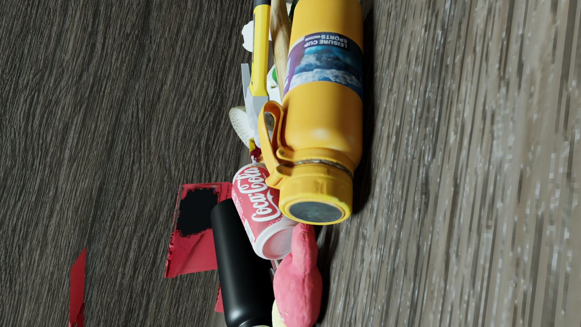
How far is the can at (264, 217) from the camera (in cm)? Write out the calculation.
Endpoints: (238, 169), (286, 255)
Physical span ≈ 11.0 cm
Span in pixels = √((286 - 238)² + (255 - 169)²) = 98 px
Focal length ≈ 420 px
Distance = focal length · physical span / span in pixels = 420 · 11.0 / 98 = 47.1 cm
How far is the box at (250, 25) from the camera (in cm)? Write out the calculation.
Endpoints: (241, 33), (291, 4)
Physical span ≈ 13.4 cm
Span in pixels = √((291 - 241)² + (33 - 4)²) = 58 px
Distance = focal length · physical span / span in pixels = 420 · 13.4 / 58 = 97.0 cm
